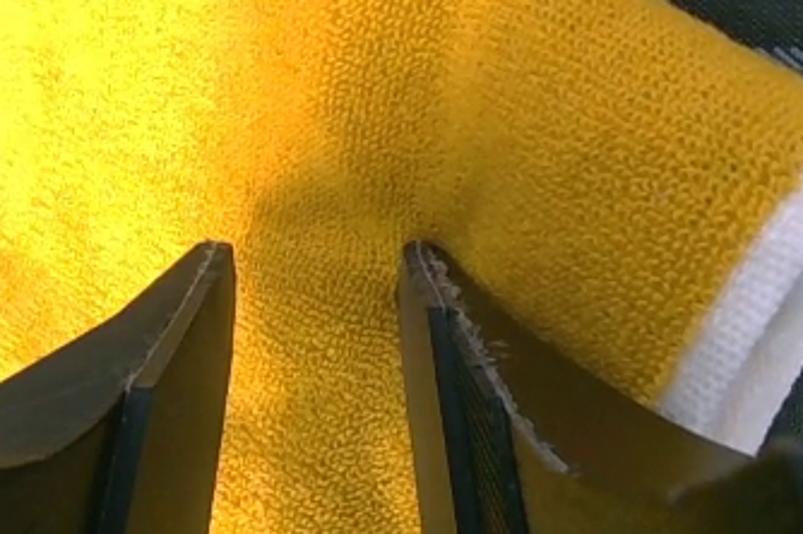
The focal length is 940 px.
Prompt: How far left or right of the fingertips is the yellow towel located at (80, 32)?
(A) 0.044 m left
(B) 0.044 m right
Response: A

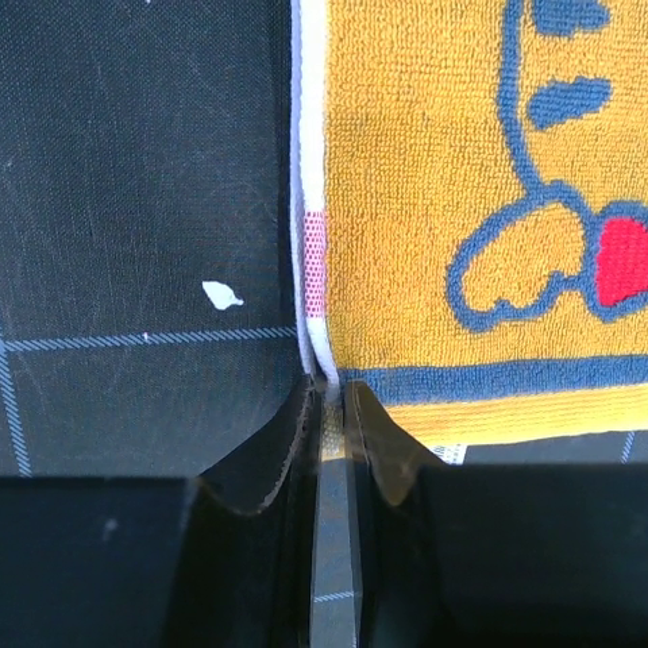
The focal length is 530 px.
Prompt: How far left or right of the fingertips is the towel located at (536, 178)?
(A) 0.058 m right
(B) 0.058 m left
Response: A

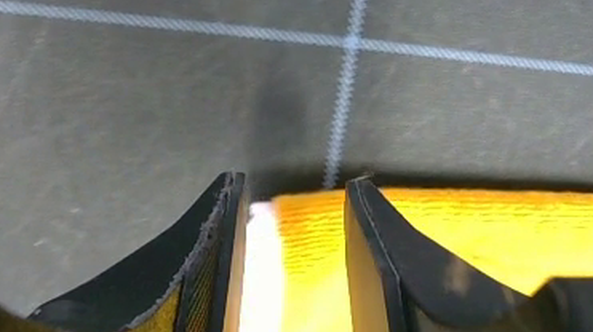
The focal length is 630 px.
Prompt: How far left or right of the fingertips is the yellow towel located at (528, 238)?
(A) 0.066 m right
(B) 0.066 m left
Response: A

